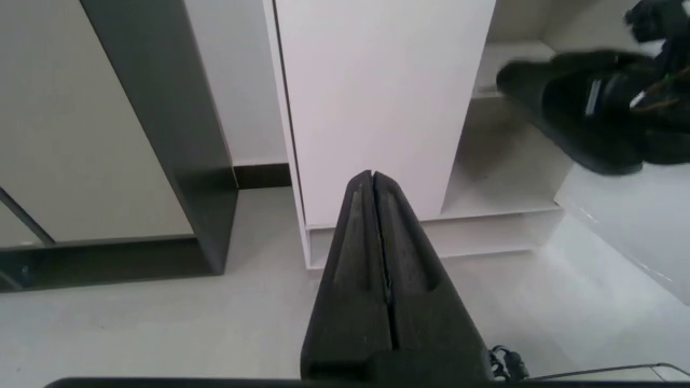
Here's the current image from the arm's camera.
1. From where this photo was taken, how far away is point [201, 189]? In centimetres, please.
About 53.3 cm from the camera.
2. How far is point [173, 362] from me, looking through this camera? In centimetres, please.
Estimated at 49.7 cm.
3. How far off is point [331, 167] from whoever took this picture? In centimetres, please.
Looks like 44.9 cm.
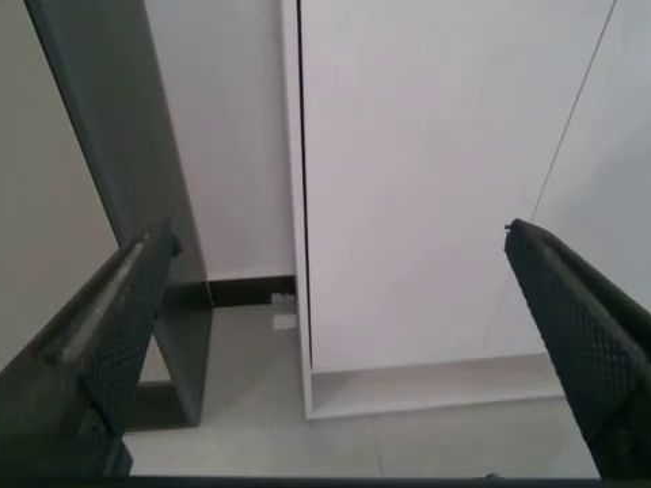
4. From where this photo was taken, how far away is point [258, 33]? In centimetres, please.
About 50.1 cm from the camera.
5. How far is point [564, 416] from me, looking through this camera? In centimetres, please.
Estimated at 61.6 cm.
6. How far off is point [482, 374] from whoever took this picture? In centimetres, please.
Looks like 63.6 cm.
